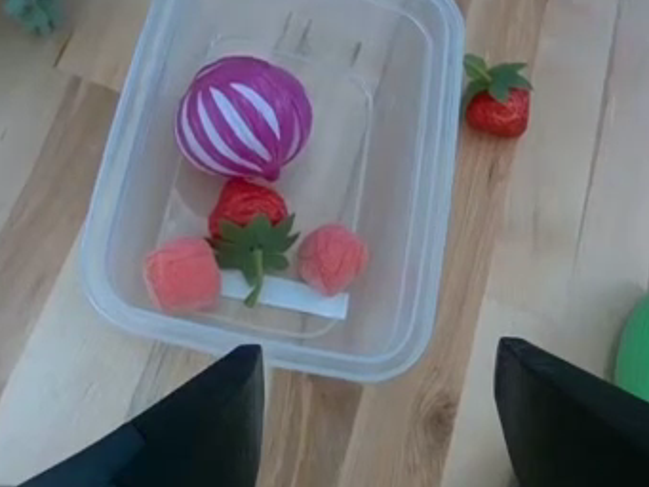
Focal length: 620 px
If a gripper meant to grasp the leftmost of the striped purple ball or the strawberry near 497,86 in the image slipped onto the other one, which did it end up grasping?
the strawberry
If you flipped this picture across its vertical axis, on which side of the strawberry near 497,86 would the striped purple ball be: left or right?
right
